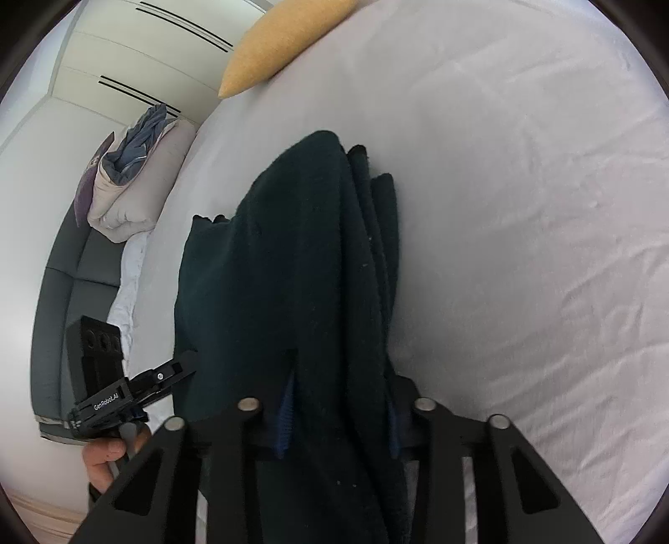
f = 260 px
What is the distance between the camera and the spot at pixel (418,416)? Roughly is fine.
7 cm.
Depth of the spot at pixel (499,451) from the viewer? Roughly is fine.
5 cm.
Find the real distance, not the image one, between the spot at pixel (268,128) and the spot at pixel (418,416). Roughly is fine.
42 cm.
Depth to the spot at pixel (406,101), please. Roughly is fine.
16 cm.
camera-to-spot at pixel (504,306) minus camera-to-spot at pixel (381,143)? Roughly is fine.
-7 cm.
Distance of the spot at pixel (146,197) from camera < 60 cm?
No.
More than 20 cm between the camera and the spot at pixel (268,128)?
Yes.
